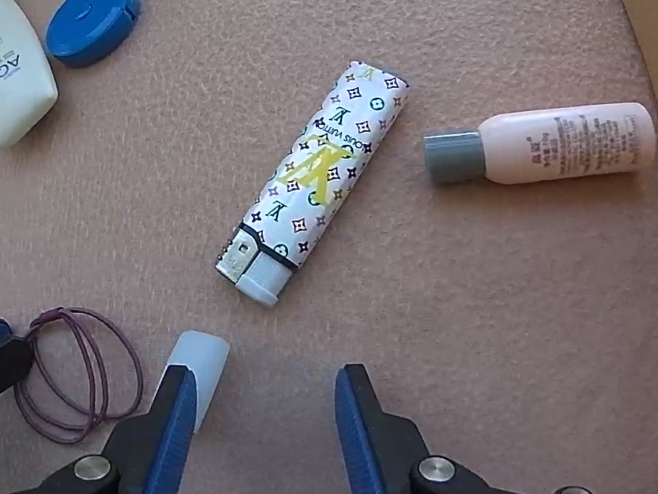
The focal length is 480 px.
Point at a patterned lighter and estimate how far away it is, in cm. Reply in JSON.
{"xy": [283, 226], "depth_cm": 13.6}
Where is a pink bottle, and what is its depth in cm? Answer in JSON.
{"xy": [556, 143], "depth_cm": 10.8}
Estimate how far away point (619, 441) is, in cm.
9.9
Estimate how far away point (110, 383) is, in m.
0.155
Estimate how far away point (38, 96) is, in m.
0.180
